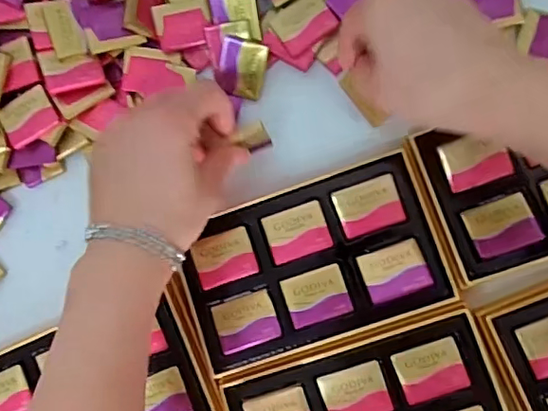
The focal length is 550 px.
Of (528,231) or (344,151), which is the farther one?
(344,151)

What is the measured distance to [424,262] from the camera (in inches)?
13.37

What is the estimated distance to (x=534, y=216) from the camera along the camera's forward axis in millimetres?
334

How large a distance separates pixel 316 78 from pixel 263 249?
133mm

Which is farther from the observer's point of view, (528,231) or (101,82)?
(101,82)

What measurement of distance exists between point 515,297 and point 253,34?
0.244 m

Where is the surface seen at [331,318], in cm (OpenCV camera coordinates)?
(3.6, 7.1, 34.6)

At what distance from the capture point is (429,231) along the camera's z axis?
34.2cm

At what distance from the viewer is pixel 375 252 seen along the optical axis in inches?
13.68

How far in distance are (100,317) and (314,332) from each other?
140 mm

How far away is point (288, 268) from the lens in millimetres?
353

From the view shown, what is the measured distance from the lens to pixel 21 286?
16.45 inches

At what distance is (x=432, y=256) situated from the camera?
1.123 feet

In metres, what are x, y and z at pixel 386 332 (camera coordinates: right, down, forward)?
(0.070, 0.079, 0.341)

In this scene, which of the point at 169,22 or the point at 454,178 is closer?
the point at 454,178

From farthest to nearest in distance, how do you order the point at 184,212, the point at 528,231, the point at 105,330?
the point at 528,231 → the point at 184,212 → the point at 105,330

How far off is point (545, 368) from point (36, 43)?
0.392 metres

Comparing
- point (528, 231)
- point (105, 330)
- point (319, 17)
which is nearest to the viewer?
point (105, 330)

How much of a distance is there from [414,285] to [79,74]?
26.8 cm

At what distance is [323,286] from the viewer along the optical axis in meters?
0.349

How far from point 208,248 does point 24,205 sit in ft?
0.526

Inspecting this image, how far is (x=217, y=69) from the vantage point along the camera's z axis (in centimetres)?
39.6

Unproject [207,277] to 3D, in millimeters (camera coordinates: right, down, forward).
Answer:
(-43, 47, 358)
